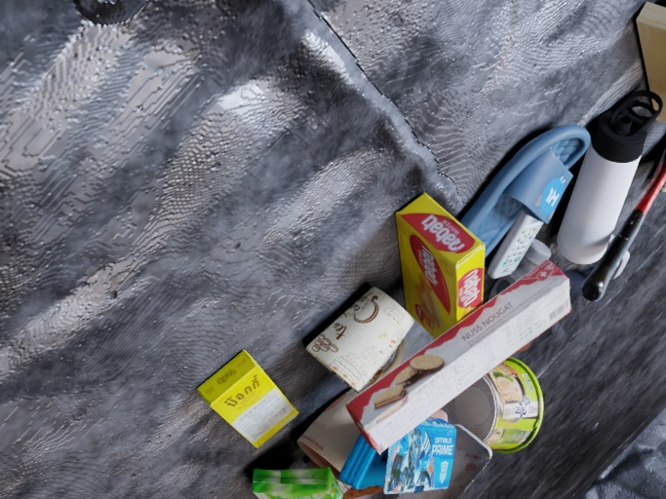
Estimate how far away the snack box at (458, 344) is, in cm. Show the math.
Endpoints: (359, 431), (566, 277)
Real size ≈ 27.9 cm
Size in the image = √((566 - 359)² + (431 - 277)²) = 258 px
Focal length ≈ 890 px
Depth = focal length × real size / size in the image = 890 × 27.9 / 258 = 96.2 cm
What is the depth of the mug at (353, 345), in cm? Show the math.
Endpoints: (331, 371), (399, 303)
Real size ≈ 10.5 cm
Size in the image = √((399 - 331)² + (371 - 303)²) = 96 px
Depth = focal length × real size / size in the image = 890 × 10.5 / 96 = 97.3 cm
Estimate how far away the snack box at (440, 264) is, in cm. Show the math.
Endpoints: (423, 193), (439, 336)
Real size ≈ 15.5 cm
Size in the image = √((439 - 423)² + (336 - 193)²) = 144 px
Depth = focal length × real size / size in the image = 890 × 15.5 / 144 = 95.8 cm
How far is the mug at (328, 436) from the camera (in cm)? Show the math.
Endpoints: (357, 392), (305, 454)
Real size ≈ 10.0 cm
Size in the image = √((357 - 305)² + (454 - 392)²) = 81 px
Depth = focal length × real size / size in the image = 890 × 10.0 / 81 = 109.9 cm
